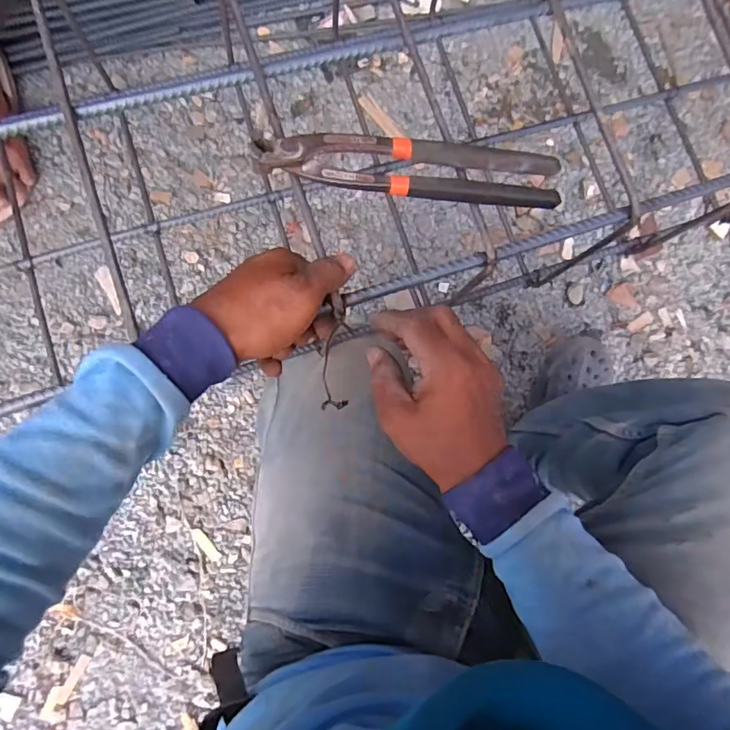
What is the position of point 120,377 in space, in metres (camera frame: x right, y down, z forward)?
(-0.132, 0.007, 0.275)

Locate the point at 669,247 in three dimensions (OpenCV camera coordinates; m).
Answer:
(0.498, -0.192, 0.834)

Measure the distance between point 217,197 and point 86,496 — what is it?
23.70 inches

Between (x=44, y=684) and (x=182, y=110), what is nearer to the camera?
(x=44, y=684)

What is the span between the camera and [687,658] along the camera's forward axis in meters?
0.285

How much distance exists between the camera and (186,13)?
77.0 cm

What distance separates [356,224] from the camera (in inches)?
31.09

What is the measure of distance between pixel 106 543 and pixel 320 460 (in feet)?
1.380

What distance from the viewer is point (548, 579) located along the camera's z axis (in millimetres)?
306

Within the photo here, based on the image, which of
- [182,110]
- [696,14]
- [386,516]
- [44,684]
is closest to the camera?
[386,516]

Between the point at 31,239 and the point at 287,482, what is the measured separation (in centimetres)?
55.7

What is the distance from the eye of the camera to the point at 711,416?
36.8 cm

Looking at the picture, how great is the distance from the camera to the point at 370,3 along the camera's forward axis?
82.2 centimetres

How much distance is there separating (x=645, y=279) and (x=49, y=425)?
33.43 inches

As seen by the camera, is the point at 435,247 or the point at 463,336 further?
the point at 435,247

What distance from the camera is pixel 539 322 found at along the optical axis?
0.802 m

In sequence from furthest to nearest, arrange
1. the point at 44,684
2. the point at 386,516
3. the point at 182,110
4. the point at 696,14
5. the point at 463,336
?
the point at 696,14 → the point at 182,110 → the point at 44,684 → the point at 386,516 → the point at 463,336

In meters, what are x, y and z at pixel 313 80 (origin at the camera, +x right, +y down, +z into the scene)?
(-0.082, -0.453, 0.811)

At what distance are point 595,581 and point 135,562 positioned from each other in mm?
625

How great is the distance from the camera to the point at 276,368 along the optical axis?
37.2 centimetres

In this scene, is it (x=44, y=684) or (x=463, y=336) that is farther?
(x=44, y=684)

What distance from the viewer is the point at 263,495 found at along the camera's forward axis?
1.662 feet

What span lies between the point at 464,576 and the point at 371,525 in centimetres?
9.0
